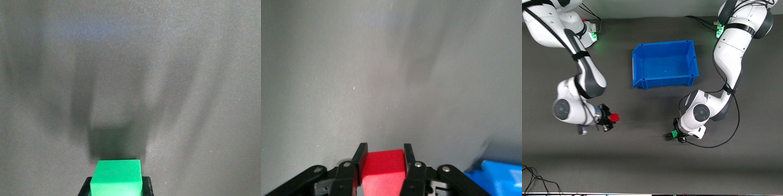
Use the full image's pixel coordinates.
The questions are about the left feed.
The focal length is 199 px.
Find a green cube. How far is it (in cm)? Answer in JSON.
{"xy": [117, 191], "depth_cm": 13.6}
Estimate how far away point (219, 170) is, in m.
0.18
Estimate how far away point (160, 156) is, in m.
0.18
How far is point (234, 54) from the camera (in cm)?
14.7
